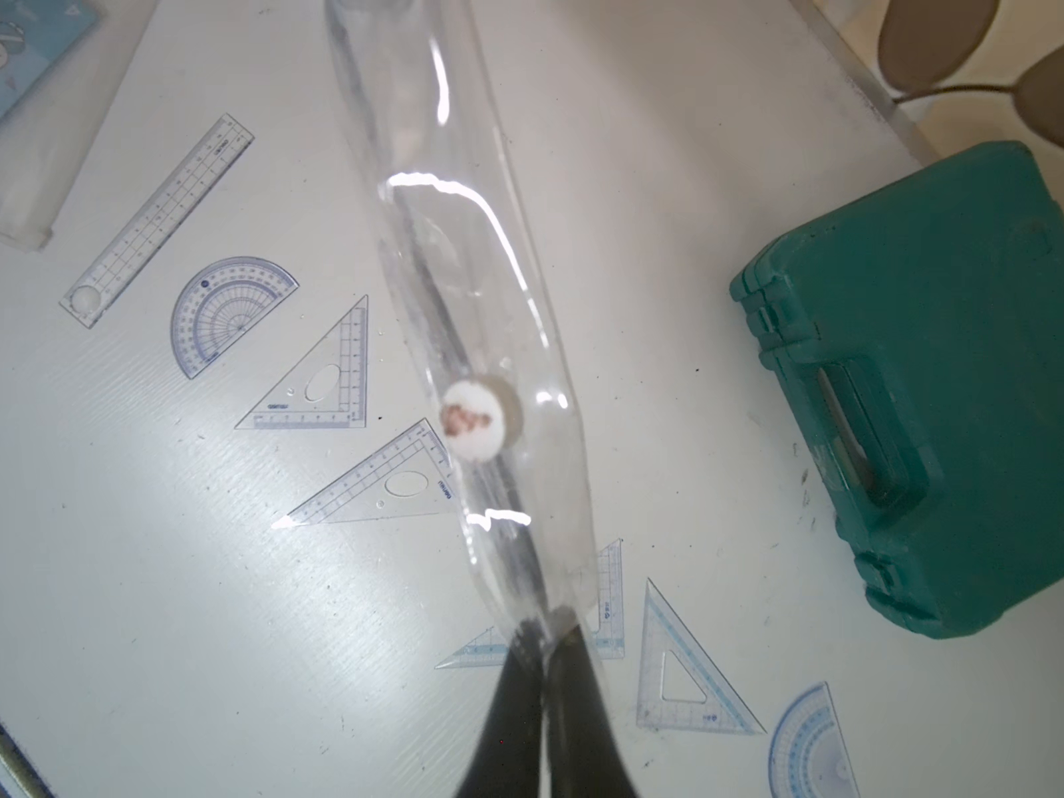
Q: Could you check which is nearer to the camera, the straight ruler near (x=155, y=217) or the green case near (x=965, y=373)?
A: The green case.
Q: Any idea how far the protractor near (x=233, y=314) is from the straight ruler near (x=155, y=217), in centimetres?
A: 8.3 cm.
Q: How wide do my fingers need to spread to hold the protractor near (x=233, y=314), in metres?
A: 0.050 m.
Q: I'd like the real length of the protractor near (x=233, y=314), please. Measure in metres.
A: 0.083 m.
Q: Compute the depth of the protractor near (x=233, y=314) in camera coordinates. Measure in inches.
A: 11.9 in.
